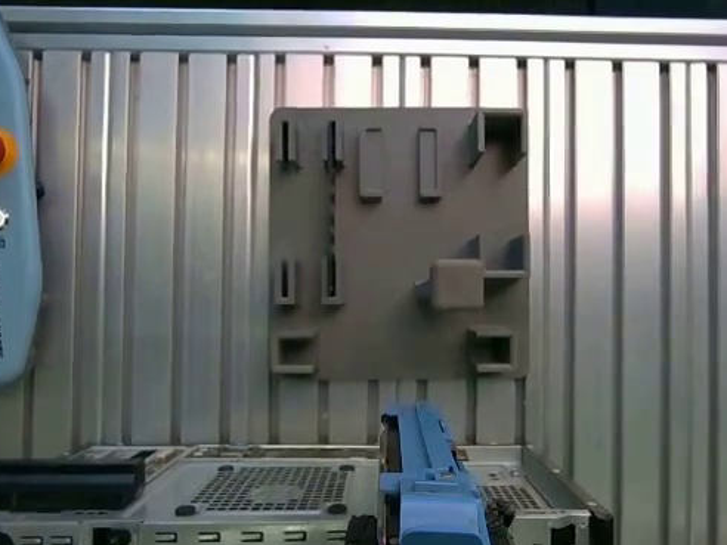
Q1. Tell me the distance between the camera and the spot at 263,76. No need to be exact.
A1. Somewhere near 48 centimeters.

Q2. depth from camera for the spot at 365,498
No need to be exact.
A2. Close to 33 centimeters.

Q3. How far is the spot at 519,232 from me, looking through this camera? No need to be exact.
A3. I'd say 47 centimeters.

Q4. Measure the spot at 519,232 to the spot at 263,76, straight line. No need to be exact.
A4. The distance is about 24 centimeters.

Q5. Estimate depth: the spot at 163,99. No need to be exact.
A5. Roughly 49 centimeters from the viewpoint.

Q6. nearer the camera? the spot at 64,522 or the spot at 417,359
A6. The spot at 64,522 is closest.

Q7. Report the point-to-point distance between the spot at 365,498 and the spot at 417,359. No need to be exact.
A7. Estimated: 15 centimeters.

